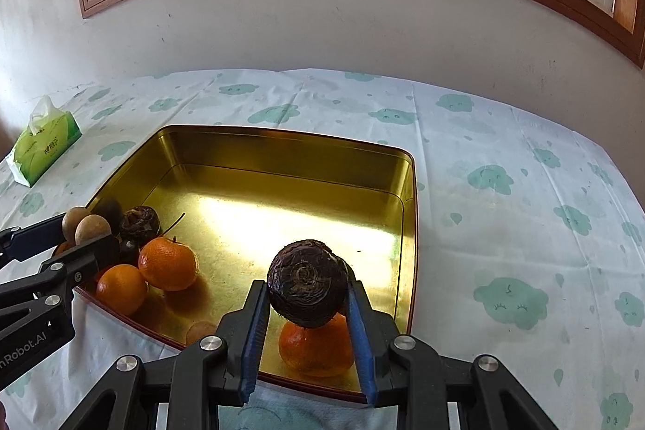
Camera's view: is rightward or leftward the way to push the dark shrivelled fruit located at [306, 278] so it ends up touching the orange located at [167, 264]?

Leftward

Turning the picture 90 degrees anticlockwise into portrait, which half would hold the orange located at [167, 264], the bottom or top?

Bottom

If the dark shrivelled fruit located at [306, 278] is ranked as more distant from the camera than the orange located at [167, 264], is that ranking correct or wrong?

Wrong

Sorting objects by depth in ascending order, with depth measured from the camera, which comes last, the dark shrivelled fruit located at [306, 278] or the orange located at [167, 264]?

The orange

